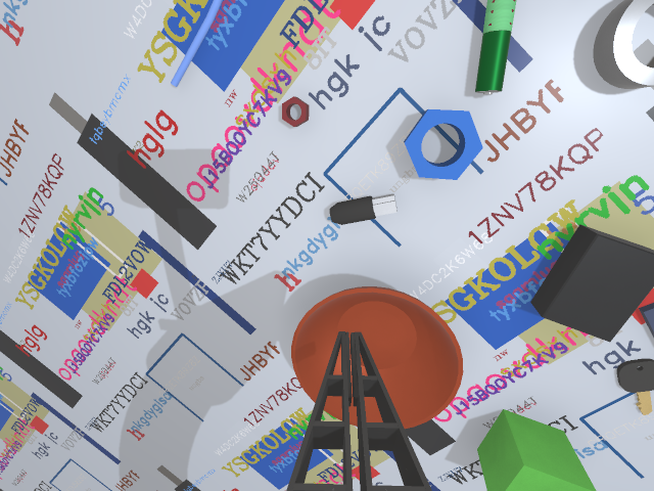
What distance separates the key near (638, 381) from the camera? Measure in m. approximately 0.241 meters
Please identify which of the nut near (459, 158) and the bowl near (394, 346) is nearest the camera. the nut
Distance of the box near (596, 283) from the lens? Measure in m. approximately 0.206 meters
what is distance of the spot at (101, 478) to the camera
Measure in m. approximately 0.413 meters
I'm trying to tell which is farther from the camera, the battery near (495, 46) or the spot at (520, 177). the spot at (520, 177)
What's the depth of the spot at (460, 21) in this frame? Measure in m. approximately 0.194 meters
